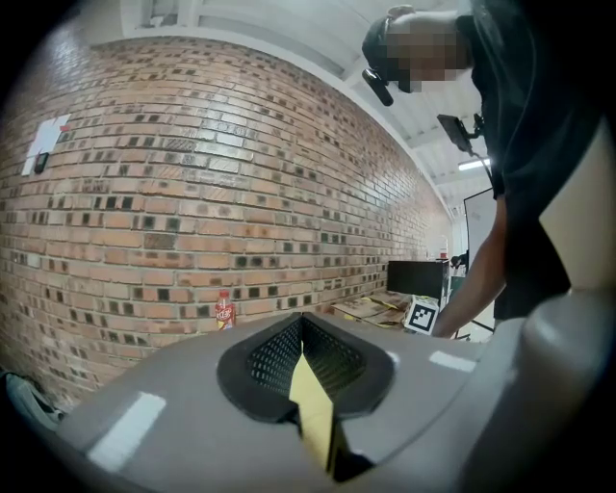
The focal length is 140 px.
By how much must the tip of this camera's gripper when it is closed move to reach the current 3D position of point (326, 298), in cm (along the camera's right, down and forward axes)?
(9.1, 21.3, 58.8)

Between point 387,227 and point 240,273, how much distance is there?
1065mm

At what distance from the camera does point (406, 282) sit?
2.951 ft

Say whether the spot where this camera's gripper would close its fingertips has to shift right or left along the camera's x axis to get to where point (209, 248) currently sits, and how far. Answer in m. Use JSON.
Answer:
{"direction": "left", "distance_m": 0.334}

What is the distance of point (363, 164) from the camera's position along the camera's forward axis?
919 mm

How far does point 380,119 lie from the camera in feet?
4.043

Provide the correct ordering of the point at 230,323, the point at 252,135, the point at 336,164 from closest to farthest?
the point at 230,323 → the point at 252,135 → the point at 336,164

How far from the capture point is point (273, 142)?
0.560 meters

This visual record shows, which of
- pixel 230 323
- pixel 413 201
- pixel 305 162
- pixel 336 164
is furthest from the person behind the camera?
pixel 413 201

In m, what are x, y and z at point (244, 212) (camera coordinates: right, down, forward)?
(-0.226, -0.119, 0.499)

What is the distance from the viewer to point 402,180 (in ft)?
4.362

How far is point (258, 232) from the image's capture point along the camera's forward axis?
525 millimetres

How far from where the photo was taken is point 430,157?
1.893 m

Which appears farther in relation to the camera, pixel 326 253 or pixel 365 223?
pixel 365 223

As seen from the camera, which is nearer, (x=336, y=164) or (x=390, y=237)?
(x=336, y=164)

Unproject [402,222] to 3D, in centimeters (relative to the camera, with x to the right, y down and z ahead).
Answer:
(92.2, -21.1, 124.5)

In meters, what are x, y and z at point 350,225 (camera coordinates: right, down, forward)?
(0.250, -0.109, 0.805)

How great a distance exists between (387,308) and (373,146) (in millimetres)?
1241

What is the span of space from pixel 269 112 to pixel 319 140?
0.298 metres

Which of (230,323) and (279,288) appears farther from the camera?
(279,288)

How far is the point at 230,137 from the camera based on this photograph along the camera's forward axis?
458 mm

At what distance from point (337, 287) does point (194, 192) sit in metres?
0.750

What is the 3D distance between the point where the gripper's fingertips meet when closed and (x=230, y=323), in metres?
0.436

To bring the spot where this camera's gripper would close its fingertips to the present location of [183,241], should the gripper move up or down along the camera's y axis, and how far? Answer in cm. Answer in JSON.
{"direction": "up", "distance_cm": 6.5}

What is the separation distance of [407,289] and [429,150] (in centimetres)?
248.7

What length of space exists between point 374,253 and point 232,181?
922 mm

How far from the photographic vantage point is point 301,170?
634 mm
